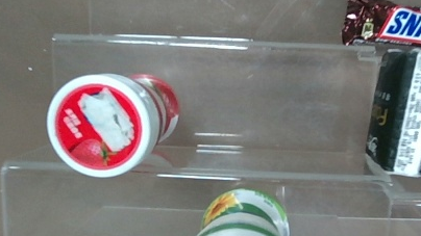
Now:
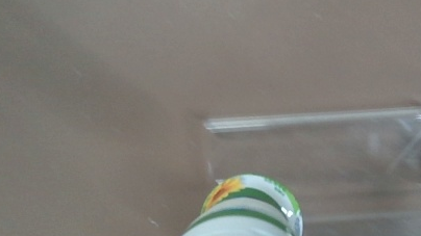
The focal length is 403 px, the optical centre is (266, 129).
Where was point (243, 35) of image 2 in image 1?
out of view
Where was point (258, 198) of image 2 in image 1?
moved
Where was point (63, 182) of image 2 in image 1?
out of view
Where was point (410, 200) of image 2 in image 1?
[326, 68]
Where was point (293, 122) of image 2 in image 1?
out of view
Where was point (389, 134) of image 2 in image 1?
out of view
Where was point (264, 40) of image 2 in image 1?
out of view
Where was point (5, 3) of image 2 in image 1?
out of view
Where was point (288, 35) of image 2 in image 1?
out of view
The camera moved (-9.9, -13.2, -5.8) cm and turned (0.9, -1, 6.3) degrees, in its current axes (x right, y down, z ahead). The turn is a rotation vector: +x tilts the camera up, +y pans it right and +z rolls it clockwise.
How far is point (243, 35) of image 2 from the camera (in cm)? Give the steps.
Same point in image 1: out of view, so can't triangulate
Depth ≈ 40.8 cm
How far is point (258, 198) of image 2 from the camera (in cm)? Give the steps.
Same point in image 1: it moved, so can't triangulate
Depth ≈ 17.2 cm
